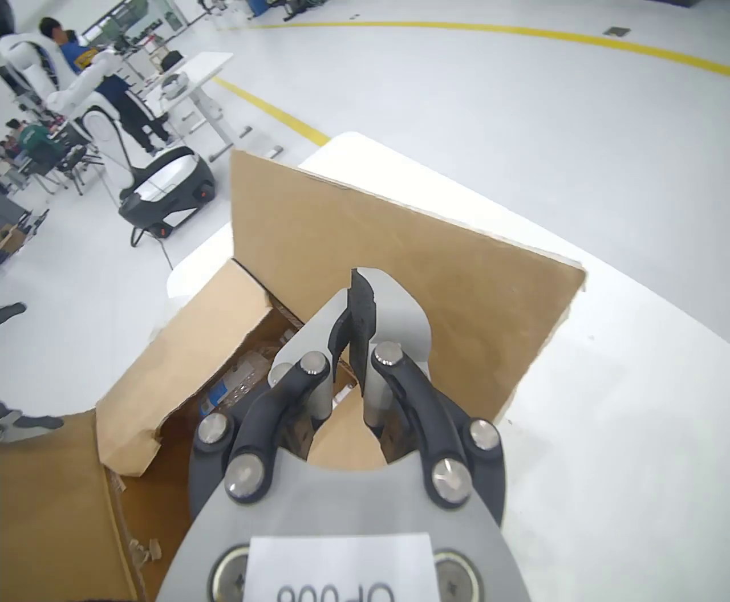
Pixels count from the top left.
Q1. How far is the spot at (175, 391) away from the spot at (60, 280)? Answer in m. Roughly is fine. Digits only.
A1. 3.4

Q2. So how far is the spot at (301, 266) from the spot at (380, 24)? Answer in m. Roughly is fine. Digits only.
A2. 3.5

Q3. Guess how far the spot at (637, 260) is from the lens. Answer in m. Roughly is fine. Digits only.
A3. 0.8

